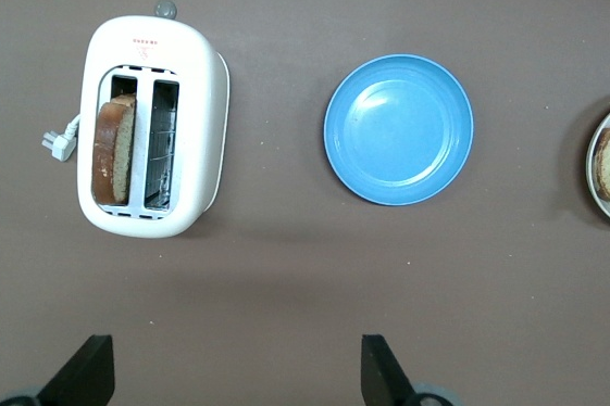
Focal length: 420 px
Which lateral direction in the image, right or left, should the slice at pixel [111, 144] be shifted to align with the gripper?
right
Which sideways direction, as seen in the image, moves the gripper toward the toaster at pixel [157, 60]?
left
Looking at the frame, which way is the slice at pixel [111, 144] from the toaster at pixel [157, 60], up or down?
down
